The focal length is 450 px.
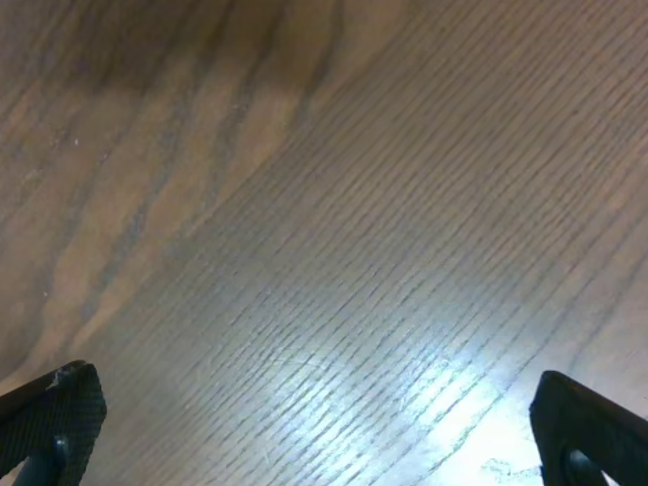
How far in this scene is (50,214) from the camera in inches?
7.50

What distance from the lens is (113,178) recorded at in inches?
7.41

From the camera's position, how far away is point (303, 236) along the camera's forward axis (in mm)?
197

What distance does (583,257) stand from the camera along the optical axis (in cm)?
20.4

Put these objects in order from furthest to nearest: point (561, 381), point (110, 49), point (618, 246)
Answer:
point (618, 246) > point (110, 49) > point (561, 381)

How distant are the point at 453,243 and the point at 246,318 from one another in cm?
9.8

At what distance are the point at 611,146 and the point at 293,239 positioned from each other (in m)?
0.14

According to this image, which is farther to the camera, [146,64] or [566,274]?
[566,274]

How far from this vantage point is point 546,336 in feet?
0.69

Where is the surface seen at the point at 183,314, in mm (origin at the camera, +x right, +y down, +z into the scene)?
(-63, 32, 202)

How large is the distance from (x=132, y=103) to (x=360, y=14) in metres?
0.10

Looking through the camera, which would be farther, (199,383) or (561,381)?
(199,383)

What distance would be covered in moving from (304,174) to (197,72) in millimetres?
60

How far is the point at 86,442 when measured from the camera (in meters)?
0.09

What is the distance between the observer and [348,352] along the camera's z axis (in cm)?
20.8

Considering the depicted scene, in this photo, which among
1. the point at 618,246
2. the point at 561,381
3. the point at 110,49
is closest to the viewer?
the point at 561,381

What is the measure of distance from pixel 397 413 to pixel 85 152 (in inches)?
7.21

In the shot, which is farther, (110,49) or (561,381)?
(110,49)

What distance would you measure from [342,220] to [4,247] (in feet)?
0.49

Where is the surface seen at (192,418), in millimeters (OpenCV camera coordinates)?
(-63, 84, 213)

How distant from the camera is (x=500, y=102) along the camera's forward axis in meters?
0.19

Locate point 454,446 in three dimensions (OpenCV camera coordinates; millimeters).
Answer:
(63, 99, 221)

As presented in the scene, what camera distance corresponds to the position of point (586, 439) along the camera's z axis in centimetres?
7.8
